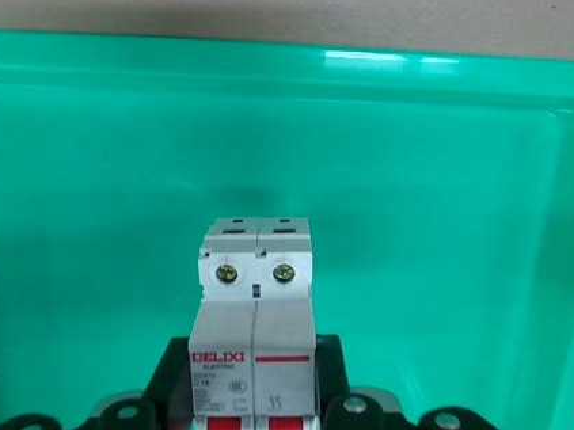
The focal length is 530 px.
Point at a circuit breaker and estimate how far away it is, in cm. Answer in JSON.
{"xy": [253, 334], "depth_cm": 15.1}
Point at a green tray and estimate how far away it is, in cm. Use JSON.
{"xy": [42, 177], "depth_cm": 23.7}
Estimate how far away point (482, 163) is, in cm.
24.4
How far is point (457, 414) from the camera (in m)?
0.108
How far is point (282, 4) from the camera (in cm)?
22.0
